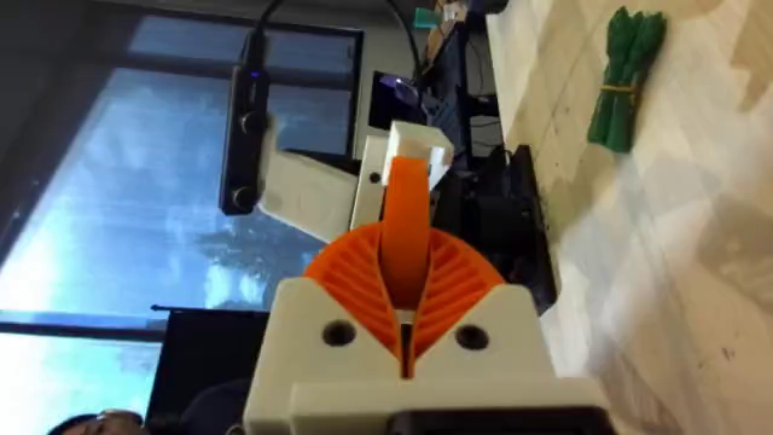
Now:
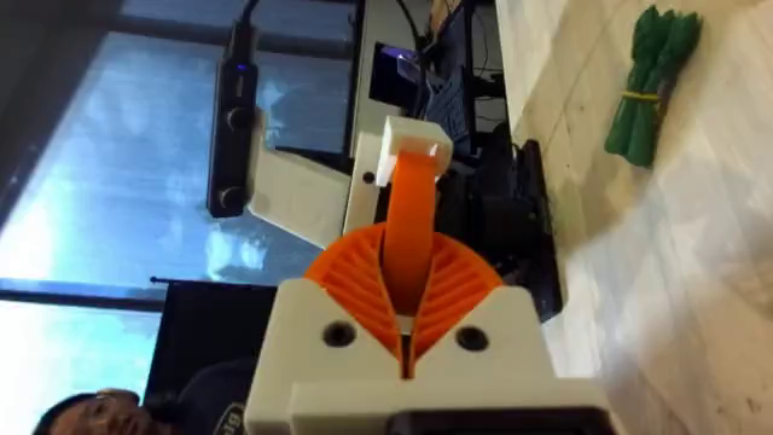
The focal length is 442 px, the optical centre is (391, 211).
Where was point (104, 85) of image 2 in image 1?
[109, 120]
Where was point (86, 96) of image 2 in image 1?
[92, 129]
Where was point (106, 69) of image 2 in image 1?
[112, 105]
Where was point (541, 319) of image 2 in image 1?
[539, 314]
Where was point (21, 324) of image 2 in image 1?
[19, 356]
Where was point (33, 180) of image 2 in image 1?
[35, 215]
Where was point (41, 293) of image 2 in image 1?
[42, 324]
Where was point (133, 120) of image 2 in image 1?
[137, 155]
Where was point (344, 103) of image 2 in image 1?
[344, 132]
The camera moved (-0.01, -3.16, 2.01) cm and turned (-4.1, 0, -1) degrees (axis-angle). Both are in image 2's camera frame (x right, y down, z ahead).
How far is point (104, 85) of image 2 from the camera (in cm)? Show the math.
In image 1: (109, 120)
Lens distortion: small
With the camera's turn undone = (109, 120) rotated by (4.1, 0, 1) degrees = (106, 81)
Disparity in y = 81 − 85 = -4 px, too small to triangulate
Depth by eye ≈ 220.1 cm
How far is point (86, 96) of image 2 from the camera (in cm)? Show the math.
In image 1: (92, 129)
Lens distortion: small
With the camera's turn undone = (92, 129) rotated by (4.1, 0, 1) degrees = (89, 90)
Disparity in y = 90 − 96 = -6 px, too small to triangulate
Depth by eye ≈ 217.9 cm
